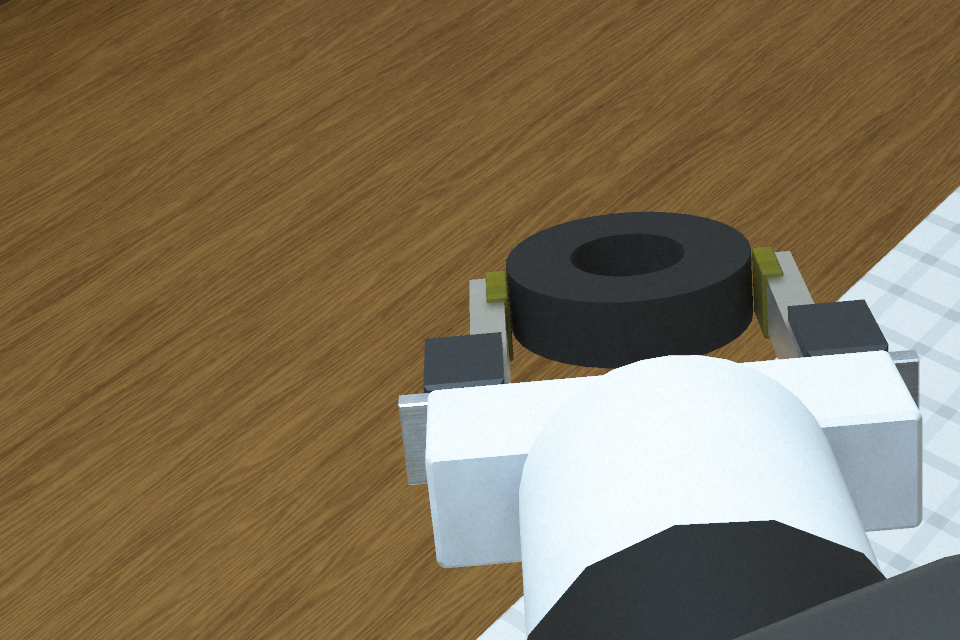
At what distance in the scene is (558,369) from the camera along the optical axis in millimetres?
1977

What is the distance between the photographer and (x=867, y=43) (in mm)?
2453

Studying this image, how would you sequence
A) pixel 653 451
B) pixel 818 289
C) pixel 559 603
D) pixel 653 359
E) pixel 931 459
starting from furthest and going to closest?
pixel 818 289 > pixel 931 459 > pixel 653 359 > pixel 653 451 > pixel 559 603

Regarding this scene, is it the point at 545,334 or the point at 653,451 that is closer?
the point at 653,451

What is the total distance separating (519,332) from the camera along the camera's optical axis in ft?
1.654

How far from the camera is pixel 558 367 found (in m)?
1.980

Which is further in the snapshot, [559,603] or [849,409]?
[849,409]

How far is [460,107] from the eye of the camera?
2368 millimetres

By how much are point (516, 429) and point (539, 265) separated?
110mm

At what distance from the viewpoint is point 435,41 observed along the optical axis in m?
2.492

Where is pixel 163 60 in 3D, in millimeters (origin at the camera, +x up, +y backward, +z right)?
(351, -2477, -429)

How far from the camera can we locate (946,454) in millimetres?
795

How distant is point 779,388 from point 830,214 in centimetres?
182.8

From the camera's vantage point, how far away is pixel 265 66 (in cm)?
245.7

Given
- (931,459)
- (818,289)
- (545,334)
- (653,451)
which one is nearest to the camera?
(653,451)

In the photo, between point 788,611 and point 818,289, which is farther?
point 818,289

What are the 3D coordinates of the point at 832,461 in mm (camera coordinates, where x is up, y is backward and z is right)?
(-29, -371, 71)

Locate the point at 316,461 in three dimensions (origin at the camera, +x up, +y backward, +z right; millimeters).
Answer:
(-146, -1882, -168)

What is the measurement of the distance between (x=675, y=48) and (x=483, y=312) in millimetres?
2026

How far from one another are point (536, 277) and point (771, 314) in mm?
64

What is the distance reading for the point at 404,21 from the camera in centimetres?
253.4

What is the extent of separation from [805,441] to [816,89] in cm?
206.9

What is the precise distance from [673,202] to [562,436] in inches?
72.54
